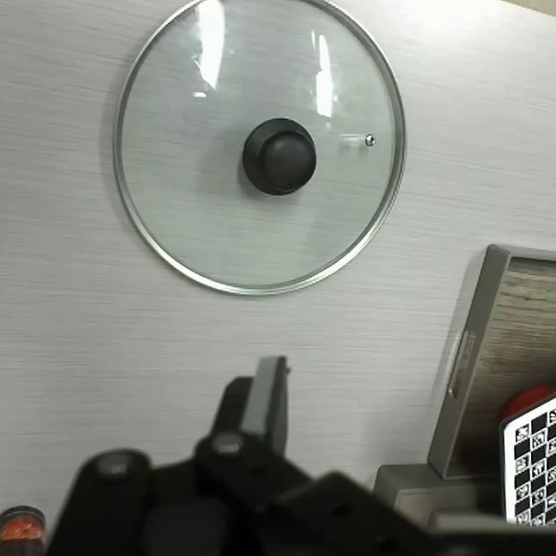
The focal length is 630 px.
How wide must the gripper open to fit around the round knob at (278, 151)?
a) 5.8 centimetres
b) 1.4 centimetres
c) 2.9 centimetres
a
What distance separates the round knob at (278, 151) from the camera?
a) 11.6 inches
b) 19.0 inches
b
